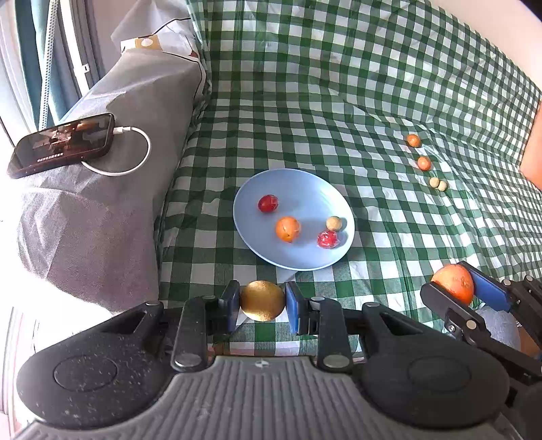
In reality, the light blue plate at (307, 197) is 196 mm wide.
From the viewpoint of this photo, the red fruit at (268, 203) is 395 mm away.
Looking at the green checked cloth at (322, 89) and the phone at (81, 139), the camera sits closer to the phone.
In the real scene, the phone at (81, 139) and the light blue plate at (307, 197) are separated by 365 mm, point to point.
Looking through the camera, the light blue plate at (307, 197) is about 439 mm away.
